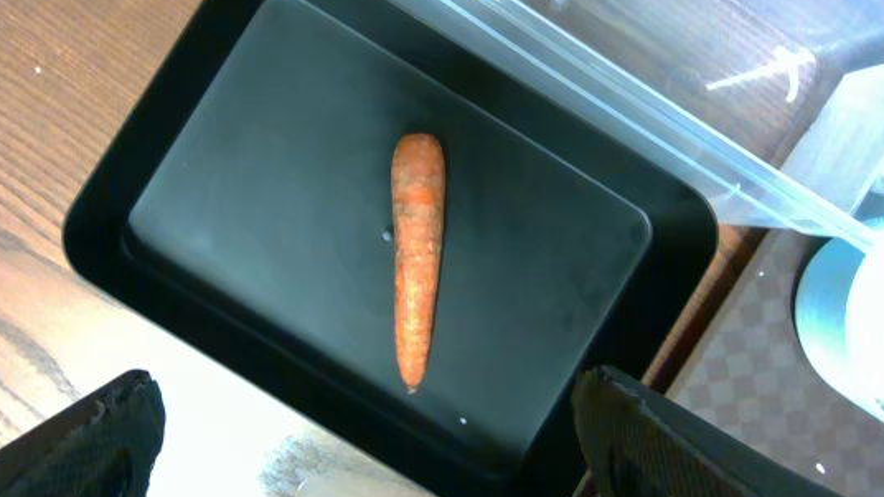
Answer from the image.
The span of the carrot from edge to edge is 2.1 cm.
